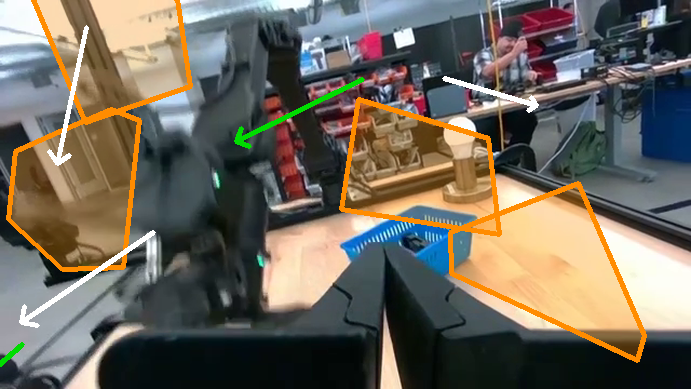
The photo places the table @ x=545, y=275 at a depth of 0.39 m.
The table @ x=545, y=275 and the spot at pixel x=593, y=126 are 2.72 m apart.
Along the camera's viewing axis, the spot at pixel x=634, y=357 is 0.03 m out.
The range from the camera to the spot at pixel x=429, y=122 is 2.14 m.
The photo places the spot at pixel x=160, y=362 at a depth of 0.03 m.
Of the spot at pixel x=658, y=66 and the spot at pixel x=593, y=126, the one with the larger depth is the spot at pixel x=593, y=126.
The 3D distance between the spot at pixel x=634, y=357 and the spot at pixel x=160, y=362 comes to 0.05 m.
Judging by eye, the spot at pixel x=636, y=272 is 0.36 m from the camera.
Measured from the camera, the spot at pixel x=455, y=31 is 3.68 m away.
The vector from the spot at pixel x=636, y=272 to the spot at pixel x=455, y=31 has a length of 3.87 m.
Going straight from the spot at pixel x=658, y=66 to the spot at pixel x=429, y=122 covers 1.47 m.
